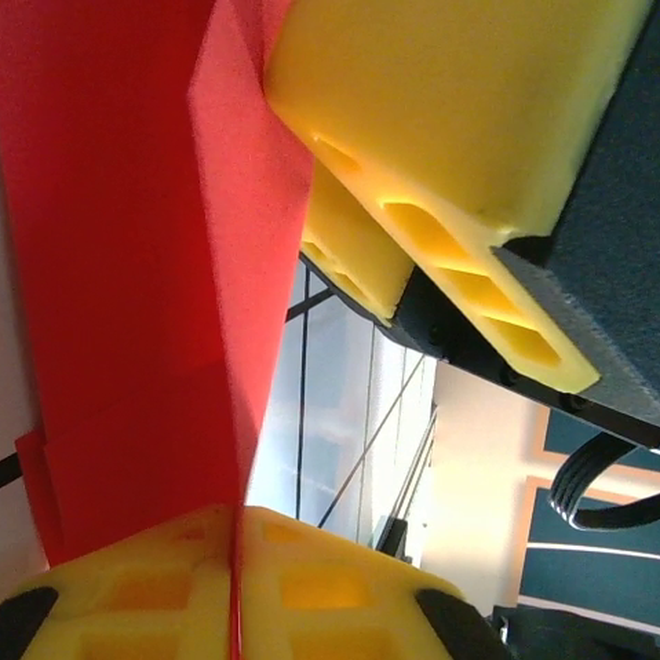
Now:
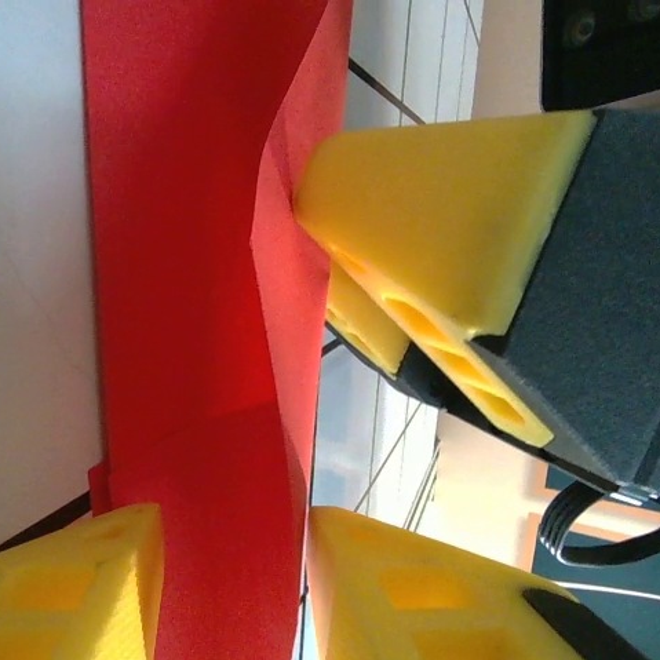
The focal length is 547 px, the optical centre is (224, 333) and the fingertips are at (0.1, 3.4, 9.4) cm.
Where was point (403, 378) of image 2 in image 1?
[399, 324]
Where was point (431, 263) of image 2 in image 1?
[449, 143]
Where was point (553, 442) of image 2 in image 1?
[596, 386]
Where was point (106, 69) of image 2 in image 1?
out of view
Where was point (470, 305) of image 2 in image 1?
[503, 195]
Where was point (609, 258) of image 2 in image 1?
out of view
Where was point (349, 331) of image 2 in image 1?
[336, 270]
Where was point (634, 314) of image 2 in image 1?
out of view
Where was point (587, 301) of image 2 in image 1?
out of view
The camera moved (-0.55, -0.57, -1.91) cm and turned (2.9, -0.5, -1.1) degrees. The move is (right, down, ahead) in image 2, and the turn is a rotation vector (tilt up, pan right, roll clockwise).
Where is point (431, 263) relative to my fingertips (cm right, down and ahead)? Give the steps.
In image 1: (449, 143)
Lens distortion: small
Without the rotation = (449, 143) rotated by (-2.9, 0.5, 1.1) degrees = (454, 177)
Disparity in y = 177 - 263 = -86 px
Pixels from centre = 177 - 333 = -156 px
Depth = (focal length · move down - pixels from centre · move ahead) / disparity = (547 · (-0.57) - (-156) · (-1.91)) / (-86) = (-311.79 - 297.96) / (-86) = -609.75 / (-86) = 7.1 cm
Right of the camera = (x - centre x) · depth / focal length = (431 - 224) · 7.1 / 547 = 2.7 cm
Down from the camera = (y - centre y) · depth / focal length = (263 - 333) · 7.1 / 547 = -0.9 cm
From the fingertips = (right, down, depth) - fingertips = (2.7, -0.9, 7.1) - (0.1, 3.4, 9.4) = (2.6, -4.3, -2.3) cm
Would closing now pinch that exact spot? no
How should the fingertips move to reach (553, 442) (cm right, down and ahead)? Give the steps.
In image 1: (596, 386)
Lens distortion: small
Without the rotation = (596, 386) rotated by (-2.9, 0.5, 1.1) degrees = (604, 422)
Disparity in x = 604 - 553 = 51 px
Pixels from centre = 604 - 224 = 380 px
Depth = (focal length · move right - pixels from centre · move ahead) / disparity = (547 · (-0.55) - 380 · (-1.91)) / 51 = (-300.85 - (-725.8)) / 51 = 424.95 / 51 = 8.3 cm
Right of the camera = (x - centre x) · depth / focal length = (553 - 224) · 8.3 / 547 = 5.0 cm
Down from the camera = (y - centre y) · depth / focal length = (442 - 333) · 8.3 / 547 = 1.7 cm
From the fingertips = (right, down, depth) - fingertips = (5.0, 1.7, 8.3) - (0.1, 3.4, 9.4) = (4.9, -1.7, -1.1) cm
Would closing now pinch that exact spot? no
